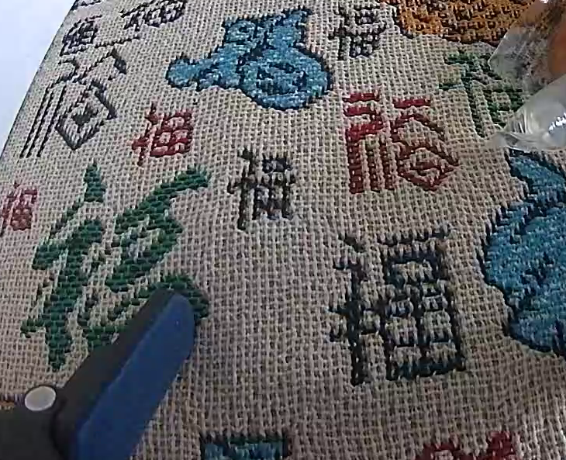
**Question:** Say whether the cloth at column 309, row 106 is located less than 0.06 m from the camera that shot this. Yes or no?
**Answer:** no

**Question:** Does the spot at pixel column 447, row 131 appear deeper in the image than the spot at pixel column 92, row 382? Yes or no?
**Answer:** yes

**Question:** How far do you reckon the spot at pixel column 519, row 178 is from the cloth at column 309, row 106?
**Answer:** 0.067 m

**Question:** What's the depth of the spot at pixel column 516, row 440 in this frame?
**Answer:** 0.089 m

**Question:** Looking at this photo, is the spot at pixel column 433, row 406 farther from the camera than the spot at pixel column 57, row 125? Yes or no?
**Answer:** no

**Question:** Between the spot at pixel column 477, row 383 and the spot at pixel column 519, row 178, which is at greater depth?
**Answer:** the spot at pixel column 519, row 178

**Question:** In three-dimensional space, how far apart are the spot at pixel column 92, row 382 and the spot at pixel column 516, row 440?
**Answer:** 0.087 m

